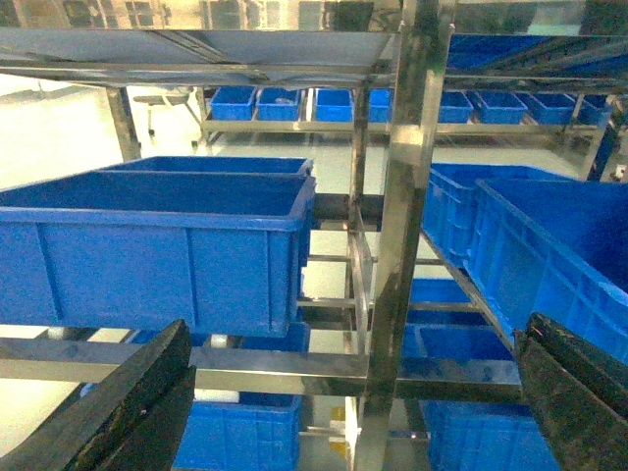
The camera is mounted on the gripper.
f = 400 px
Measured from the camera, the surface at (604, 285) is 35 cm away.
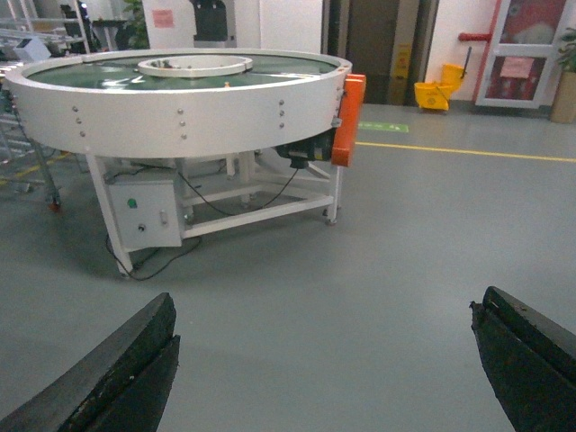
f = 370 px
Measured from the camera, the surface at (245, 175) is 213 cm away.
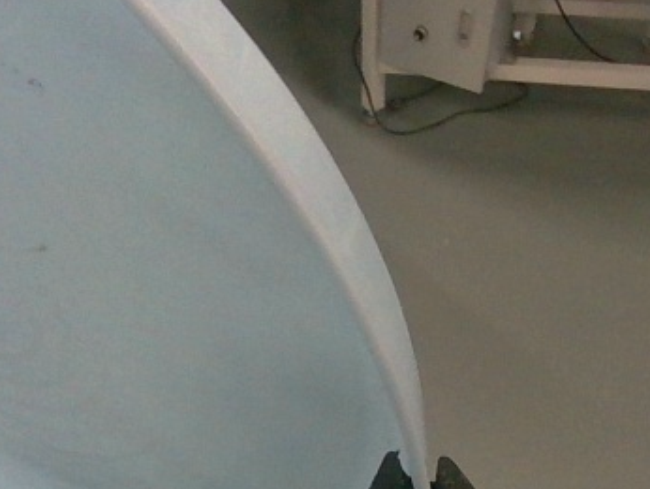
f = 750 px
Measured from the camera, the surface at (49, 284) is 13 cm away.
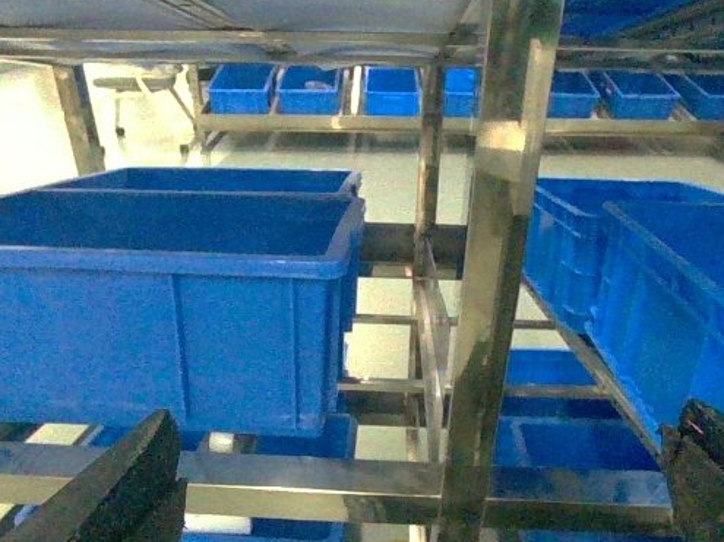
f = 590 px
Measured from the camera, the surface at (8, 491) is 51 cm away.
